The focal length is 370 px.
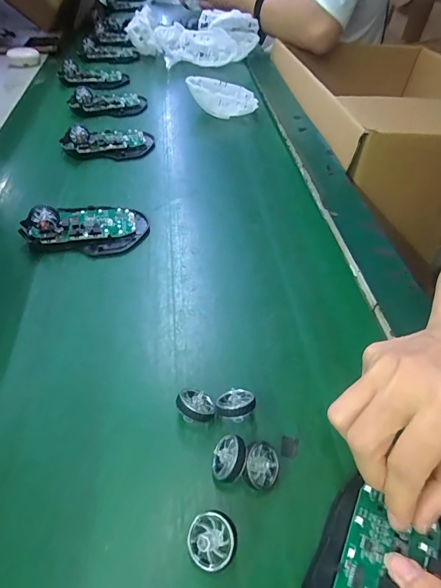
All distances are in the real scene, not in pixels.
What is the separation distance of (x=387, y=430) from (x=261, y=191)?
34.2cm

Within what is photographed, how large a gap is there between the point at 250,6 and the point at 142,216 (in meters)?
0.993

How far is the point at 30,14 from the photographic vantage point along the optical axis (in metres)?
0.921

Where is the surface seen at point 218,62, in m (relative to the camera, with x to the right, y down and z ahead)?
(-0.004, -0.498, 0.786)

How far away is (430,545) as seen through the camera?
200mm

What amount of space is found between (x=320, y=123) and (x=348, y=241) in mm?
371

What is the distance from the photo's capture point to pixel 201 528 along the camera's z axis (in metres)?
0.195

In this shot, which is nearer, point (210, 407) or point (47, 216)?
point (210, 407)

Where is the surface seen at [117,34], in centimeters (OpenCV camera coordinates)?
(-25.7, -64.8, 91.5)

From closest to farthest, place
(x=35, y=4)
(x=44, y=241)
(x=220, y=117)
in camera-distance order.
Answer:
(x=44, y=241) → (x=220, y=117) → (x=35, y=4)

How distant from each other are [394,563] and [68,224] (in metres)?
0.360

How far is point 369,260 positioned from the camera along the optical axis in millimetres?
366

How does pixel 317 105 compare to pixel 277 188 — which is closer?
pixel 277 188

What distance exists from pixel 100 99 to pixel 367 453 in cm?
63.2

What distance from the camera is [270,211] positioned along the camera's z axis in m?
0.431

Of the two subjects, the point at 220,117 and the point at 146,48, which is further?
the point at 146,48

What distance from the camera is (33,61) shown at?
2.428 feet

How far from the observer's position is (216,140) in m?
0.542

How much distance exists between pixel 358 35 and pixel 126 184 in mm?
1001

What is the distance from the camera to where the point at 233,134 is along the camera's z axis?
1.861ft

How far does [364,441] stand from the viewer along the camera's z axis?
193 mm

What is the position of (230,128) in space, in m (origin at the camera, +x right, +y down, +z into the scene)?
(0.016, -0.262, 0.580)

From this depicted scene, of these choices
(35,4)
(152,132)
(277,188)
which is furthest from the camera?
(35,4)
